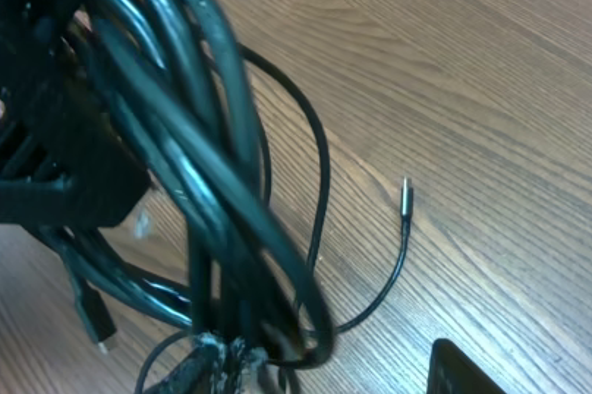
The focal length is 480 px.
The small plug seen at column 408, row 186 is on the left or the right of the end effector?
Right.
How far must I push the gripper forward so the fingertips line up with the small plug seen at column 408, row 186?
28.1 centimetres.
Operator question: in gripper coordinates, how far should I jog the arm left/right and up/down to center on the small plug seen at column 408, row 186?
5.3 centimetres to the right, then 9.0 centimetres down.
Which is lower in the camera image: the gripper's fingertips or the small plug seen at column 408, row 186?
The gripper's fingertips.
